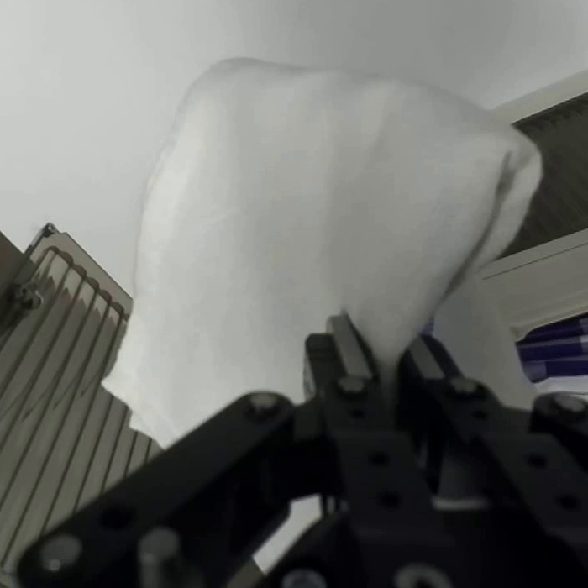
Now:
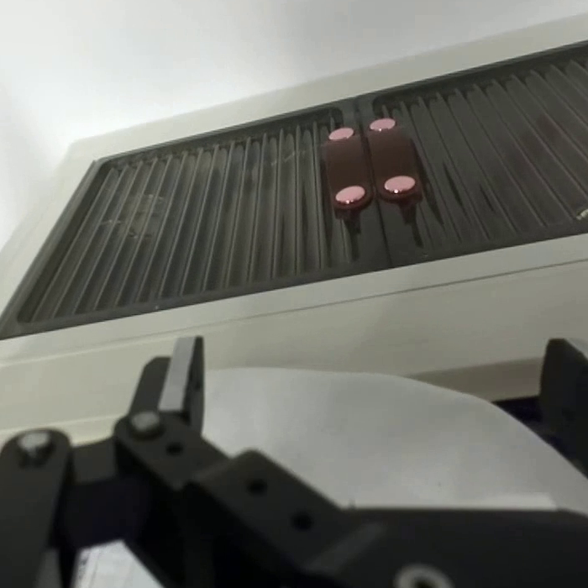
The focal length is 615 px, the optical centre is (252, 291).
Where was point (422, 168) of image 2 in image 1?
hidden
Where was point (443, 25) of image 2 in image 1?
[470, 101]
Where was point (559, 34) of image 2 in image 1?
[552, 96]
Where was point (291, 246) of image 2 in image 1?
hidden
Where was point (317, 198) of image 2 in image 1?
hidden
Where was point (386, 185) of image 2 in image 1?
hidden
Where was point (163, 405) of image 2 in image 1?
on the gripper
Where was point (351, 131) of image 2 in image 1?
hidden
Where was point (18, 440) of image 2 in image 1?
on the gripper
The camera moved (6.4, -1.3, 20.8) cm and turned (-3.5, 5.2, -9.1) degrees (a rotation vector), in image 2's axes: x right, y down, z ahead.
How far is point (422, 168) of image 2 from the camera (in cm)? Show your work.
In image 1: hidden, so can't triangulate
Depth ≈ 33.0 cm
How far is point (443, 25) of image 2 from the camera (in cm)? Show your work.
In image 1: (470, 101)
Lens distortion: small
Corrected for the turn = (470, 101) rotated by (3.5, -5.2, 9.1) degrees = (442, 98)
Parallax in y = 98 − 25 = 73 px
Pixels from centre = 98 − 291 = -193 px
Depth = (focal length × move down − pixels from centre × move ahead) ÷ parallax = (615 × (-1.3) − (-193) × 20.8) ÷ 73 = (-799.5 − (-4014.4)) ÷ 73 = 3214.9 ÷ 73 = 44.0 cm
